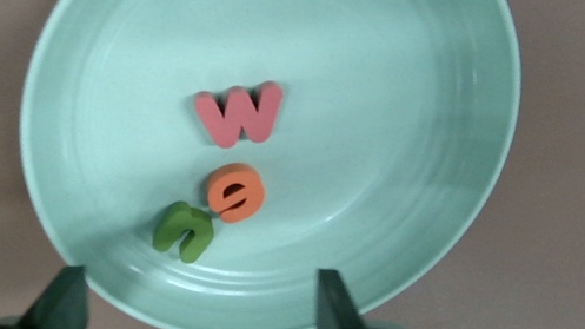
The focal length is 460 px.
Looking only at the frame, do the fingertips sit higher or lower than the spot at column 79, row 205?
lower
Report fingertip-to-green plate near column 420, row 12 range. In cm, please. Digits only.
13.6
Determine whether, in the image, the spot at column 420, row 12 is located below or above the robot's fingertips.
above
